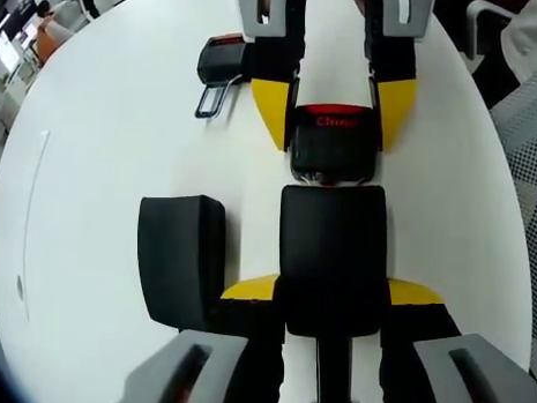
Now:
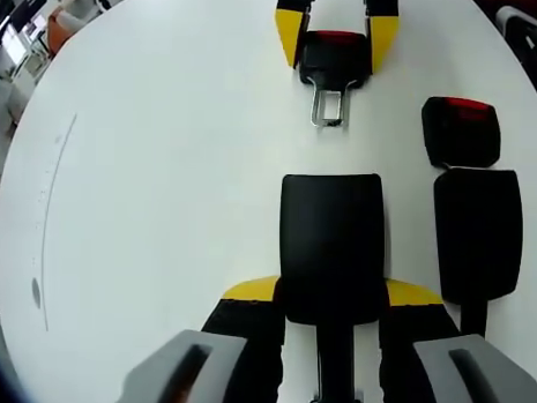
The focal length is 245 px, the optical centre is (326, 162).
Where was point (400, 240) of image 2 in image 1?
[248, 248]
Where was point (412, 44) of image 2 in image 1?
[315, 43]
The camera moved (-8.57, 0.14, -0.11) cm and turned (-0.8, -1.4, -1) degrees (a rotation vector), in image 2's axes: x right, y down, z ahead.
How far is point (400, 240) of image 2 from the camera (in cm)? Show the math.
Match in image 1: (248, 248)
Lens distortion: too large to triangulate
Depth by eye ≈ 13.4 cm
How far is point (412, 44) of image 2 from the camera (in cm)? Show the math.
Match in image 1: (315, 43)
Lens distortion: too large to triangulate
Depth by eye ≈ 20.6 cm
